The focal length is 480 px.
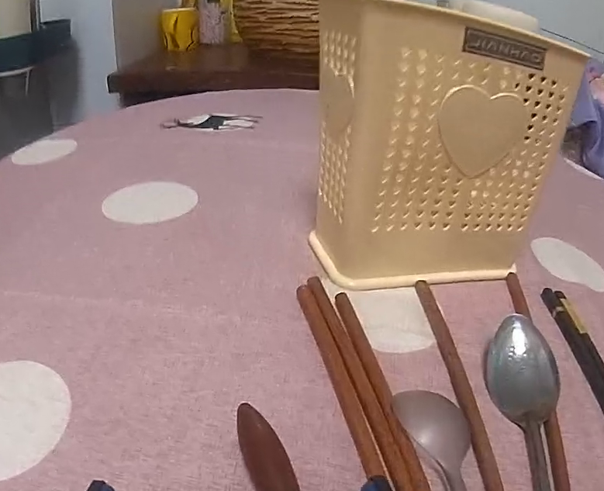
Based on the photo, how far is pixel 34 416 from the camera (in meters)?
0.168

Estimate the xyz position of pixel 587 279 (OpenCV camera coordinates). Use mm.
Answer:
(215, 12, 312)

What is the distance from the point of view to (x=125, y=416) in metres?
0.174

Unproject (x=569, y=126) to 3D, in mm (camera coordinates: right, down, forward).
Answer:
(490, -245, 763)

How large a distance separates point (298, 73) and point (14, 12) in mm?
486

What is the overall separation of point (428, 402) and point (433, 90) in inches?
5.51

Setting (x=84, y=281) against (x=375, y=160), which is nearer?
(x=375, y=160)

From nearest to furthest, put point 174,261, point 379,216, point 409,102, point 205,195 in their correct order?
point 409,102 < point 379,216 < point 174,261 < point 205,195

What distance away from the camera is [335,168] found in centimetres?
25.2

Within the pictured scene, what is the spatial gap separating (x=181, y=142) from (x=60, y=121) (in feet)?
2.071

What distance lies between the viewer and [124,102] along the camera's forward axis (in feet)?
2.923

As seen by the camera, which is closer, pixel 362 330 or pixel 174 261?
pixel 362 330

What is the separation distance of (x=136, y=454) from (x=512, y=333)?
177mm

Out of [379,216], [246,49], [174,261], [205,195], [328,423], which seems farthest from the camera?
[246,49]

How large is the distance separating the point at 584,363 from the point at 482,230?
96mm

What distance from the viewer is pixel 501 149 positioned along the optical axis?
0.237 metres

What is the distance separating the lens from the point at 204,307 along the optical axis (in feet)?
0.784

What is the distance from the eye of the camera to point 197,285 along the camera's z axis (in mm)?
254

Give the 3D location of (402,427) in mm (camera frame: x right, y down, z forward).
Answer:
(42, 71, 178)

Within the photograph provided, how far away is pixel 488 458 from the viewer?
17.0 centimetres

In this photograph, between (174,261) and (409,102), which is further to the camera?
(174,261)

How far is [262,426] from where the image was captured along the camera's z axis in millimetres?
166

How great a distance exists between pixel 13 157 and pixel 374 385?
1.413 feet
